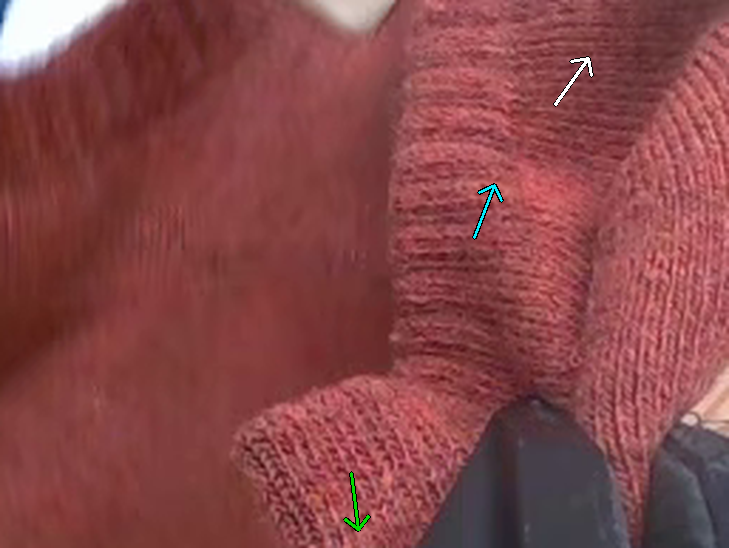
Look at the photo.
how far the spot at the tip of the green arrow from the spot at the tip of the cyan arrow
roughly 36 millimetres
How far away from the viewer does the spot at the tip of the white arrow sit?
About 107 millimetres.
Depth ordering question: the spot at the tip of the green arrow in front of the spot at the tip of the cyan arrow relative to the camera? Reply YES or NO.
YES
